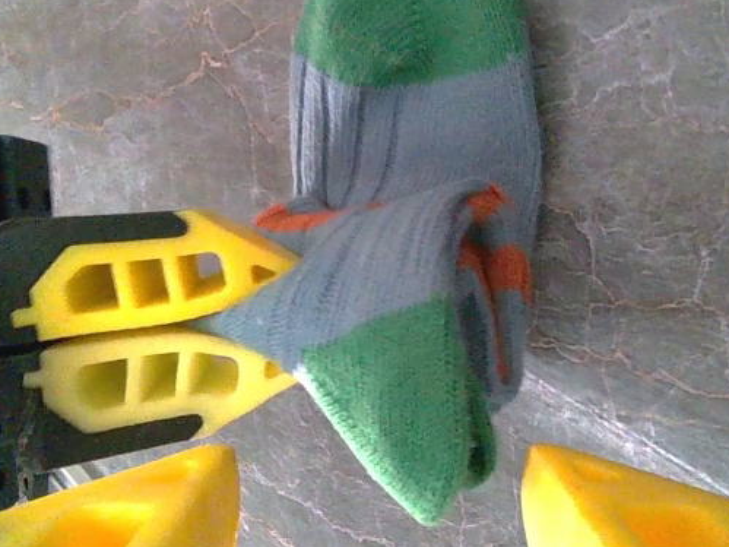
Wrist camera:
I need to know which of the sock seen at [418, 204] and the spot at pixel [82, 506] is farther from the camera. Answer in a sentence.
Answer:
Seen from the camera, of the sock seen at [418, 204] and the spot at pixel [82, 506] the further one is the sock seen at [418, 204].
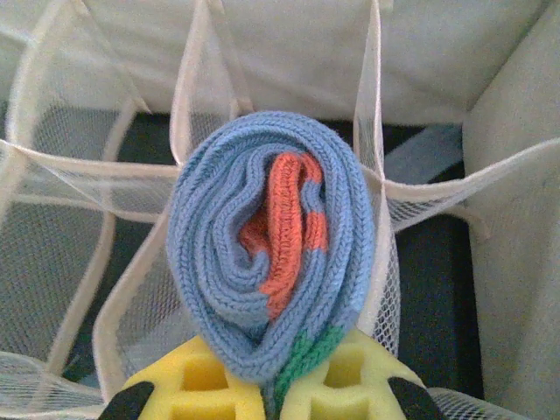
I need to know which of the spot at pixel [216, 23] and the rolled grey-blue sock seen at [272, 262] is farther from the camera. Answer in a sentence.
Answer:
Seen from the camera, of the spot at pixel [216, 23] and the rolled grey-blue sock seen at [272, 262] the further one is the spot at pixel [216, 23].
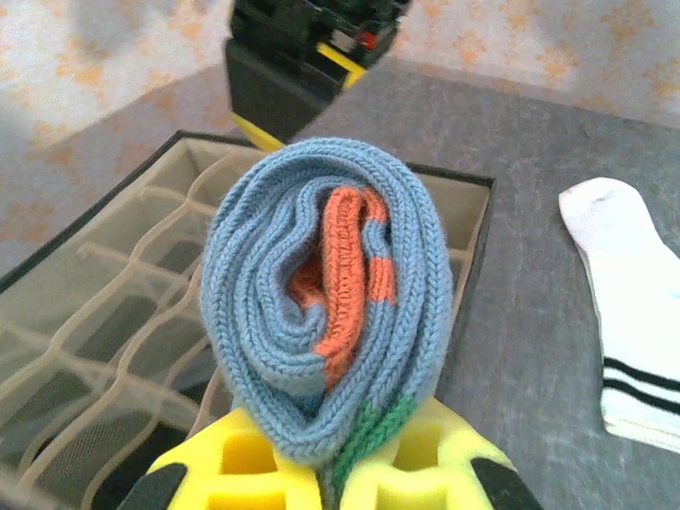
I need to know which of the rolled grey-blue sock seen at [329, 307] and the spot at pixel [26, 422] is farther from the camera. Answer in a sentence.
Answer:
Seen from the camera, of the rolled grey-blue sock seen at [329, 307] and the spot at pixel [26, 422] the further one is the spot at pixel [26, 422].
